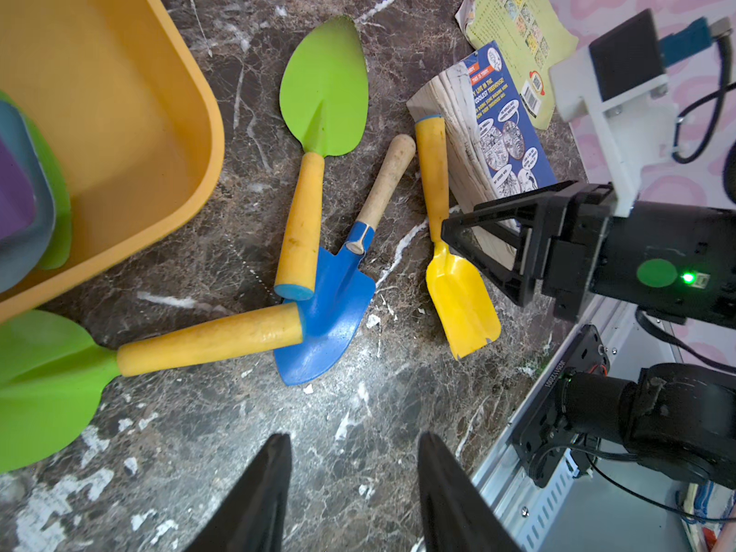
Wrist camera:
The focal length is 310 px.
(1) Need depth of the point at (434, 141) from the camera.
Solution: It's about 26.7 centimeters away.
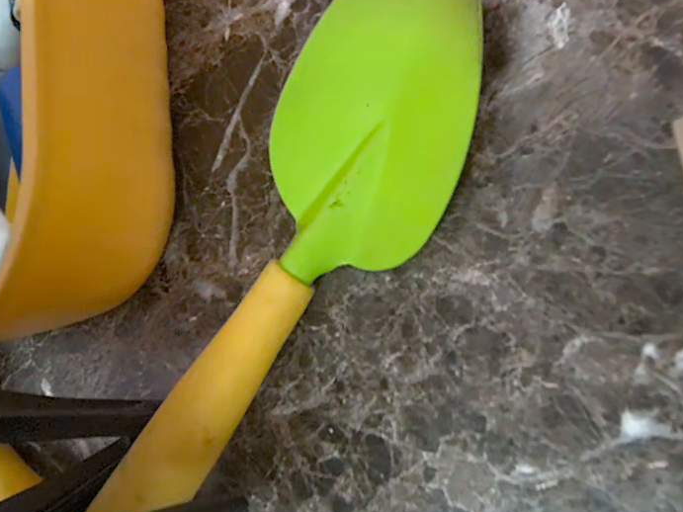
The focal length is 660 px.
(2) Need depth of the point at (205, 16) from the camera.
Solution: It's about 25.8 centimeters away.
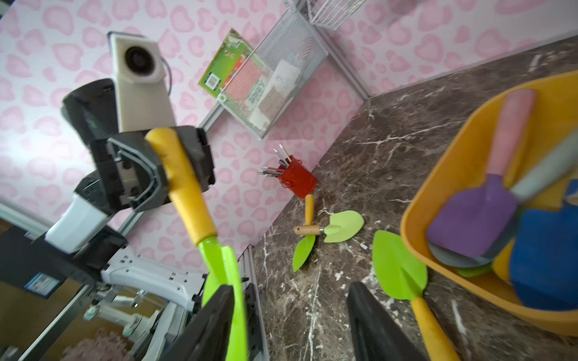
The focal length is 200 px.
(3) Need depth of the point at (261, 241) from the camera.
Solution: It's about 75.3 centimeters away.
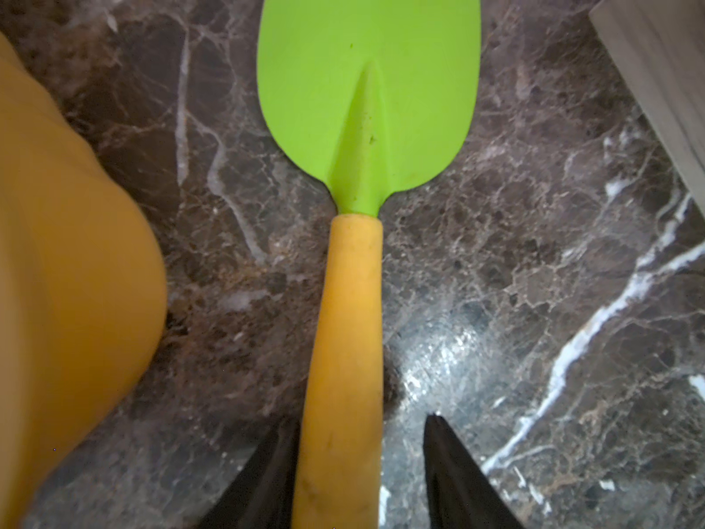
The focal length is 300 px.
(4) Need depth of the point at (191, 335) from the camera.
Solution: It's about 10.2 centimeters away.
